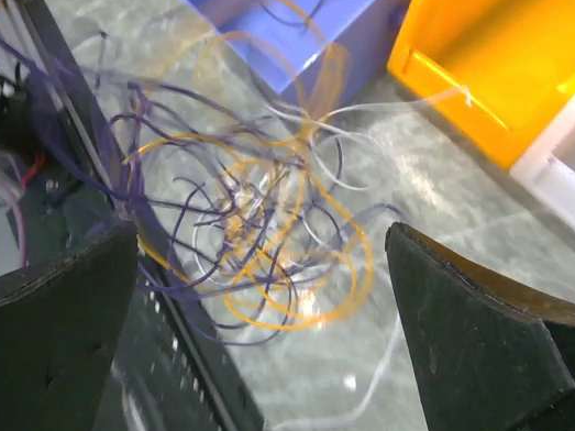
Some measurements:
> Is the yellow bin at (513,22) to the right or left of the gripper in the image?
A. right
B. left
A.
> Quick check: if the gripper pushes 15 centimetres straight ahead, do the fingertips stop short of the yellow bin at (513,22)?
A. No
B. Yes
B.
